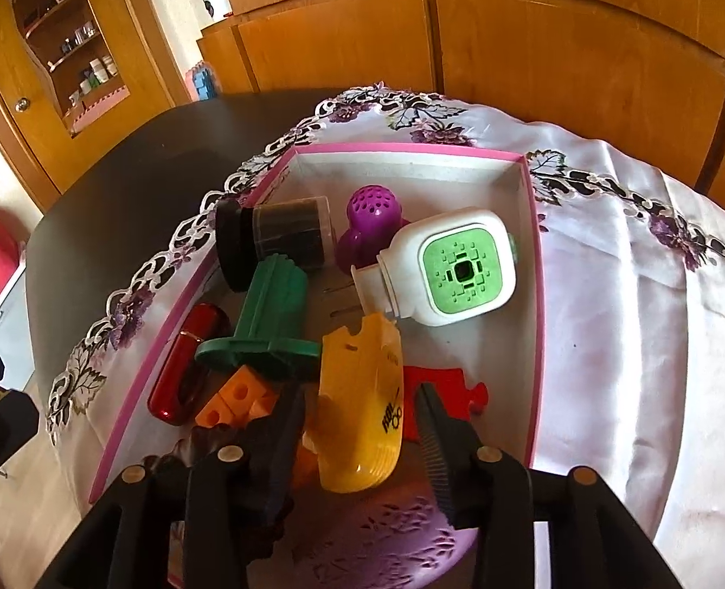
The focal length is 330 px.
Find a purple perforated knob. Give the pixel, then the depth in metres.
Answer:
[372,227], 0.180 metres

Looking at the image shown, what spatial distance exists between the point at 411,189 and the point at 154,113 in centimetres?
190.4

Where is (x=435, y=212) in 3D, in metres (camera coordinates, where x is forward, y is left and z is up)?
(0.221, -0.050, 0.057)

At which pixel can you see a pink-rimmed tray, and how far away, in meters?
[538,303], 0.138 meters

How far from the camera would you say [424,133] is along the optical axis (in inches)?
11.71

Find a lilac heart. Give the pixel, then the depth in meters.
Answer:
[383, 552], 0.089 meters

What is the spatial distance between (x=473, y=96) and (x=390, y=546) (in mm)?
468

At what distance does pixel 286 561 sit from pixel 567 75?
48.9 cm

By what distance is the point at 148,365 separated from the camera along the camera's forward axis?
0.515ft

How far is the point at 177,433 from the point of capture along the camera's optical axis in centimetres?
15.6

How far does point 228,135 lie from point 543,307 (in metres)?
0.449

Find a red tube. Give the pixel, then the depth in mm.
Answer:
[187, 368], 158 mm

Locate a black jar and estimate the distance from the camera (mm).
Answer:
(274,243), 173 mm

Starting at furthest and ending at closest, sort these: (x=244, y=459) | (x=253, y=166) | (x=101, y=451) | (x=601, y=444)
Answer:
(x=253, y=166) → (x=101, y=451) → (x=601, y=444) → (x=244, y=459)

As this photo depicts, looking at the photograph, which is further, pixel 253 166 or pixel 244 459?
pixel 253 166

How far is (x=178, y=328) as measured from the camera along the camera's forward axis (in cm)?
17.6

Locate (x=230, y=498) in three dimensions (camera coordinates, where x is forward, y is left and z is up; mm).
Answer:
(61, 30, -46)

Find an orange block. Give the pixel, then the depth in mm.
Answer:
(236, 401), 139 mm

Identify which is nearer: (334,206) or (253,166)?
(334,206)

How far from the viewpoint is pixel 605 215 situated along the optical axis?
204 mm

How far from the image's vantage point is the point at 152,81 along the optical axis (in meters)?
1.269

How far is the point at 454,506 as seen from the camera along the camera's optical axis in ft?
0.210

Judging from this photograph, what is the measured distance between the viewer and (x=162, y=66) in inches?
49.61
